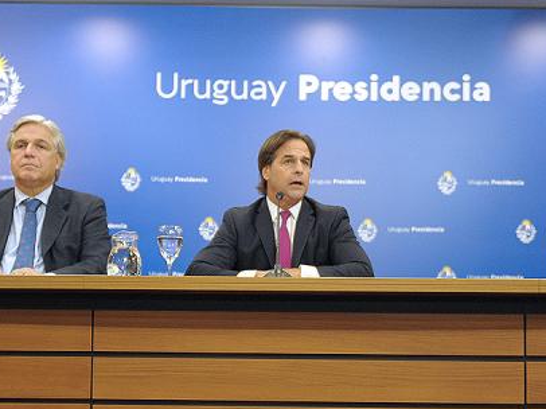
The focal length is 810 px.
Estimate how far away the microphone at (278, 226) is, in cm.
289.2
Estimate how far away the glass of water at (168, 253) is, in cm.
289.5
